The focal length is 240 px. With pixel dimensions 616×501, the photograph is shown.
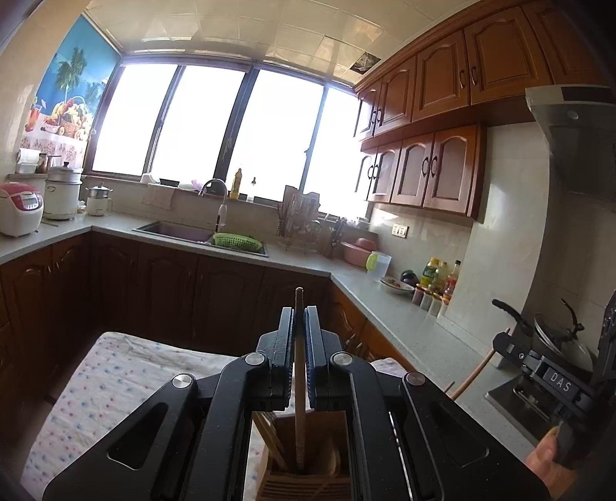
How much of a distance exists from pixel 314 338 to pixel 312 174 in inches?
75.94

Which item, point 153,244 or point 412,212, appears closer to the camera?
point 153,244

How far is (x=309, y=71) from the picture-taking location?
161.0 centimetres

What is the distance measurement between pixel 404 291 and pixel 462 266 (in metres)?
0.376

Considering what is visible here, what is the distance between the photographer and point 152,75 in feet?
4.490

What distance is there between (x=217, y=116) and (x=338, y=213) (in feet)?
4.267

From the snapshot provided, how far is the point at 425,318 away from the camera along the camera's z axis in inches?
34.59

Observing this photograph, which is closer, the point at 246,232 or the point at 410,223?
the point at 410,223

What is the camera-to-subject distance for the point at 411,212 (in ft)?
4.554

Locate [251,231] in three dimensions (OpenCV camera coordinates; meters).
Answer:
(-0.315, -0.154, 1.666)

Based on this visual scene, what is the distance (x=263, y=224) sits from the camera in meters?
1.677

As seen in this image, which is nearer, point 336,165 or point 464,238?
point 464,238

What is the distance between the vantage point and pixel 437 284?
106.7 centimetres

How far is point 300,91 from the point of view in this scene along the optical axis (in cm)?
170.4

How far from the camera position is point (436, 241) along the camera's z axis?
1.221 metres

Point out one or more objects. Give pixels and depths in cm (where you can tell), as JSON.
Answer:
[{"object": "wooden chopstick", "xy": [298, 385]}, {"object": "wok", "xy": [558, 339]}, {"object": "white dotted cloth", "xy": [96, 385]}, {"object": "green basket", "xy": [235, 241], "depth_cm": 126.8}, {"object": "wooden utensil holder", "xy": [308, 482]}]

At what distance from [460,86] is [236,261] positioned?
1.350 metres

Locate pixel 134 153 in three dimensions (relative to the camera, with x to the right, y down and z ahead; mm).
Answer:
(-1359, -835, 1530)
